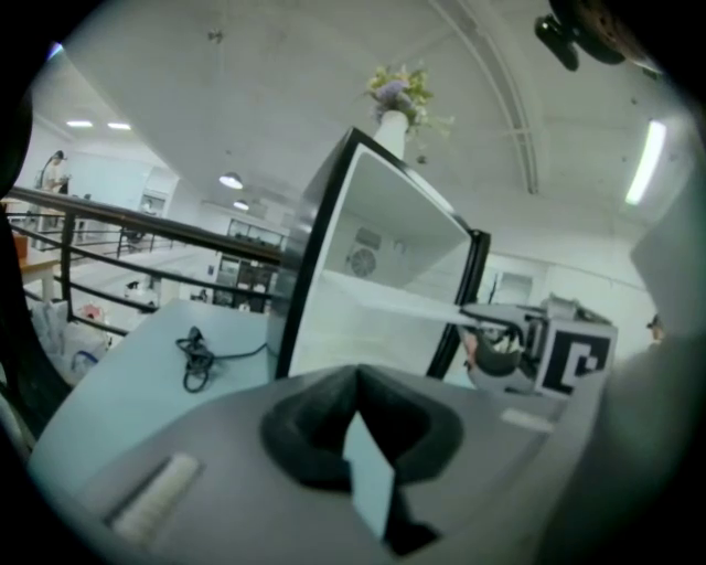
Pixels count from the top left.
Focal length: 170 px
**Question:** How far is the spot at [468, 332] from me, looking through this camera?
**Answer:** Approximately 170 mm.

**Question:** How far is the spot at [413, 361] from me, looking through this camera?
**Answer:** Approximately 447 mm.

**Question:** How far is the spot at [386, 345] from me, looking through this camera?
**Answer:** Approximately 547 mm.

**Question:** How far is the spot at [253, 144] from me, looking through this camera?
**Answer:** Approximately 2408 mm.

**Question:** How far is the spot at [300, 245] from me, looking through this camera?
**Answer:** Approximately 233 mm.

